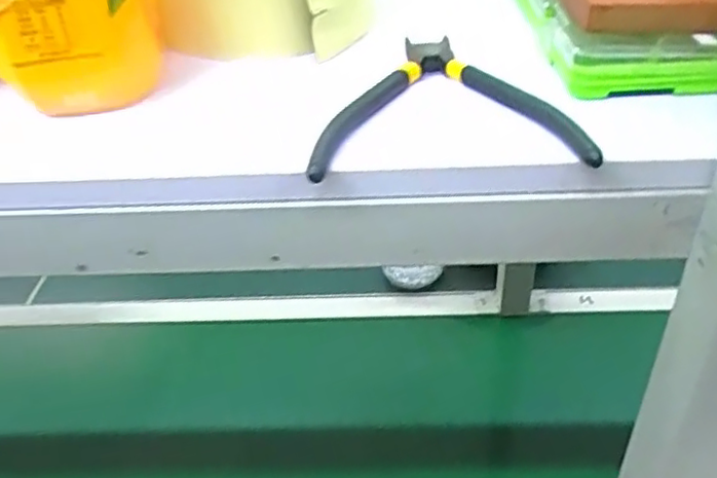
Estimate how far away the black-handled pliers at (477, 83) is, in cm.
32.9
